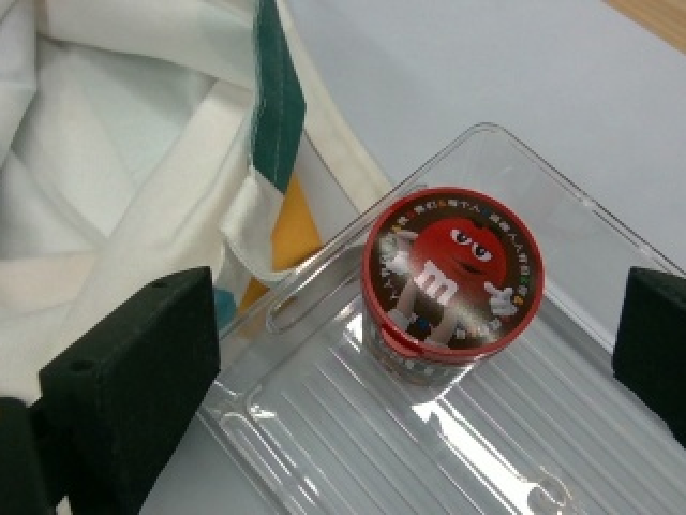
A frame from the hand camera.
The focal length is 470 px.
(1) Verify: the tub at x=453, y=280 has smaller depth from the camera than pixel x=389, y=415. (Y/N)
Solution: Y.
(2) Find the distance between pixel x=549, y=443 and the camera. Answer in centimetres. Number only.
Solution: 20.9
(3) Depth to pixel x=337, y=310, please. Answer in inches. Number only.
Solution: 9.4
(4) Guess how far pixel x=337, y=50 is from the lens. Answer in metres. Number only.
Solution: 0.310
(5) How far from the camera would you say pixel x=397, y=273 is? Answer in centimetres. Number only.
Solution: 16.1
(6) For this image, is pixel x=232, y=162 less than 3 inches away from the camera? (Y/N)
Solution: N.
